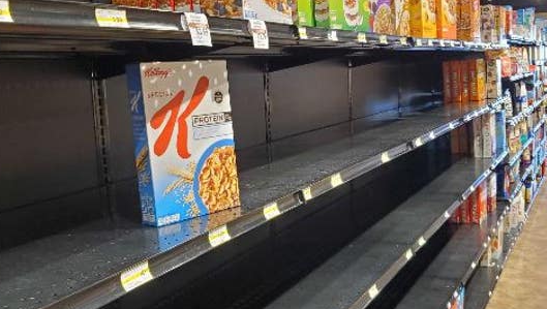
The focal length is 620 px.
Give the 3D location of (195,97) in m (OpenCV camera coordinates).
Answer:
(-0.17, -0.13, 1.39)

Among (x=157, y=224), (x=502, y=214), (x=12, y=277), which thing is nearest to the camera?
(x=12, y=277)

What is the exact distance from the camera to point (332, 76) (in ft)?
10.8

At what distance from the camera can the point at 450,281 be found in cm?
316

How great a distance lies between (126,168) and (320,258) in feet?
2.89

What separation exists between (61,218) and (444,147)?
3.76 metres

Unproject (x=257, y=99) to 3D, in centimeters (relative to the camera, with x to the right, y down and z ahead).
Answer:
(-6, -23, 257)

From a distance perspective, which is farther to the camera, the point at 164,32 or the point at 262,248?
the point at 262,248

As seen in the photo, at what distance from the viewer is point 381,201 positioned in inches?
132

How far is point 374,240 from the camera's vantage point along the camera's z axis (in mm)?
2606

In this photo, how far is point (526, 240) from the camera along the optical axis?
5.63 meters

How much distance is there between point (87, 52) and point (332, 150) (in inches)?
41.9

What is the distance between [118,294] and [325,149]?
1.44 meters

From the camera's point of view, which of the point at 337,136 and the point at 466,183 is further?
the point at 466,183

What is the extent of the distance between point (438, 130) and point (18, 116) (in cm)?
200

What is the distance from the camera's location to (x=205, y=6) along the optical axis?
1480 millimetres

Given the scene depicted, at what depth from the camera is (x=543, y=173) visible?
27.4ft

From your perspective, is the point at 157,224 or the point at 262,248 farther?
the point at 262,248

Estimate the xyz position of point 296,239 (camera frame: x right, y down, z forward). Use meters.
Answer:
(0.10, 0.36, 2.65)

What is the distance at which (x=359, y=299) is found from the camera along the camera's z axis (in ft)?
6.56

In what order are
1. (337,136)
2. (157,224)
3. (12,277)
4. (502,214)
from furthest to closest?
(502,214)
(337,136)
(157,224)
(12,277)

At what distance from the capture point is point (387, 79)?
4145mm

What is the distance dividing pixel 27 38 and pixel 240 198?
0.62 metres
